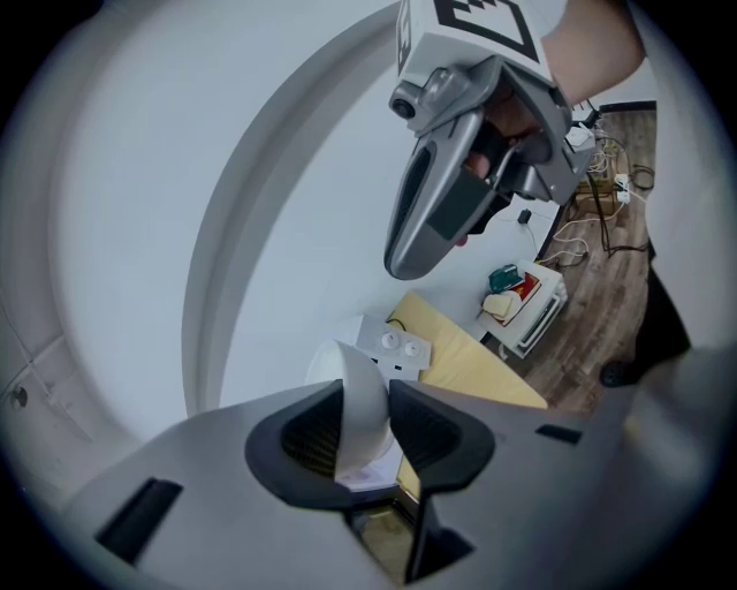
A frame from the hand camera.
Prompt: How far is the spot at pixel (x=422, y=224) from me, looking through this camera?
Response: 81mm

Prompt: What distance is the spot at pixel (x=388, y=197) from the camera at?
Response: 586mm

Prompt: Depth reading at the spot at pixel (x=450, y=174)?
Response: 63mm

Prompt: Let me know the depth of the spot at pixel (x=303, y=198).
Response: 531mm

